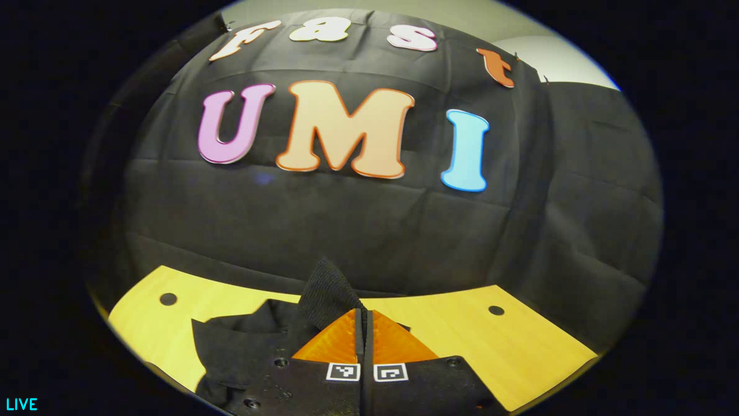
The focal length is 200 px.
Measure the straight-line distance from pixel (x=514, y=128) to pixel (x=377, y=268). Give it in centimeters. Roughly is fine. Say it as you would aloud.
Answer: Seventy-three centimetres.
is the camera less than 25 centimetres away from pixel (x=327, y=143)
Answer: No.
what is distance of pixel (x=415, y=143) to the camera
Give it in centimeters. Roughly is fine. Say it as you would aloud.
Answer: Fifty centimetres.
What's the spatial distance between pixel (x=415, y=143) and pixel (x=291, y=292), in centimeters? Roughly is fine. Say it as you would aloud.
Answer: Sixty-two centimetres.
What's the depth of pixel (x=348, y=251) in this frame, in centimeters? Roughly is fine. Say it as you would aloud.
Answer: Fifty-three centimetres.
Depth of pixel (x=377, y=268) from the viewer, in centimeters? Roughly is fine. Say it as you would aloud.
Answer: Fifty-four centimetres.
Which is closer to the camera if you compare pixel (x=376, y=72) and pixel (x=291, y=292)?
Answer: Pixel (x=376, y=72).
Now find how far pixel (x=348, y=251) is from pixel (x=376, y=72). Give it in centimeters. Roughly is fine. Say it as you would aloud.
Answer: Sixty-one centimetres.
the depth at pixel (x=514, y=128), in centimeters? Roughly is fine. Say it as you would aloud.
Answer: Fifty-two centimetres.
